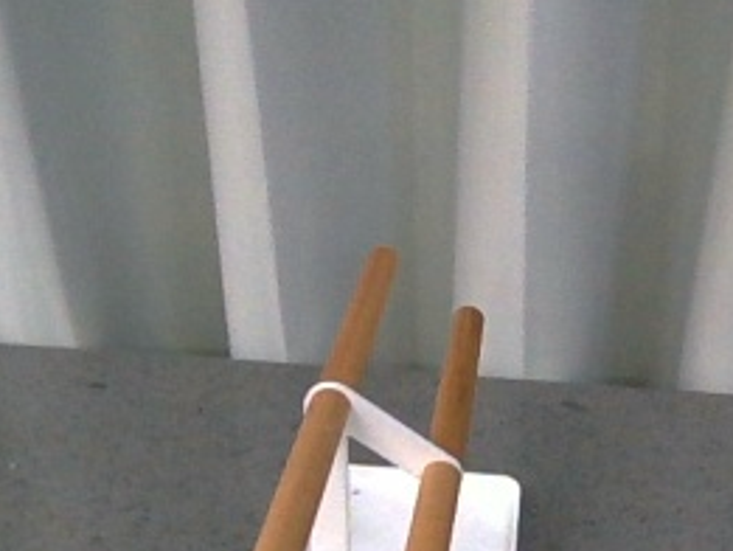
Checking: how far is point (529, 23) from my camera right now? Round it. 58 centimeters
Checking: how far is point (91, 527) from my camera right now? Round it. 56 centimeters
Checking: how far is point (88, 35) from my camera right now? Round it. 66 centimeters
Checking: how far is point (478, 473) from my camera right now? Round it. 60 centimeters
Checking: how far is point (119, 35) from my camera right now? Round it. 67 centimeters
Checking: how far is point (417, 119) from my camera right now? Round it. 66 centimeters
